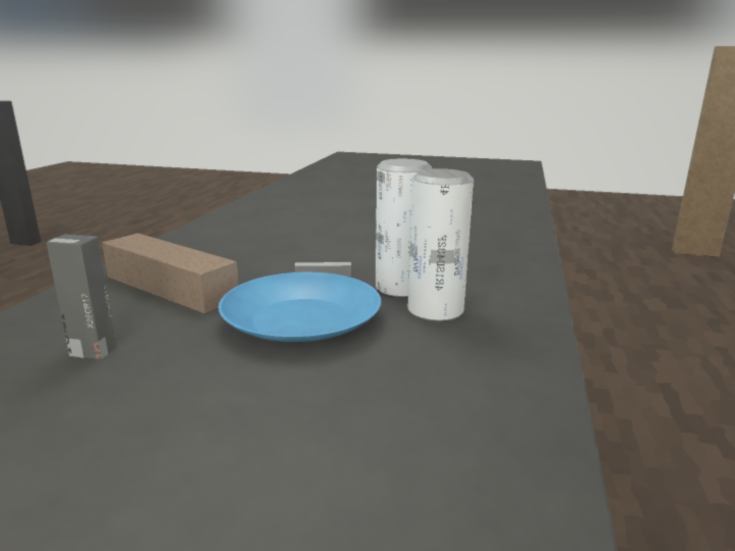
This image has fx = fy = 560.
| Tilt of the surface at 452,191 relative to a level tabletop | 90° |
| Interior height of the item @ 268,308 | 18 mm |
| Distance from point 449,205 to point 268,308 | 199 mm |
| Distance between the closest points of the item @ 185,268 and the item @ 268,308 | 9 mm |
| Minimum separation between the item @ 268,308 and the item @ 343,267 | 40 mm |
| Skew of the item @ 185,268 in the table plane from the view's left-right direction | 35° |
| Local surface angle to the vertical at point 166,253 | 90° |
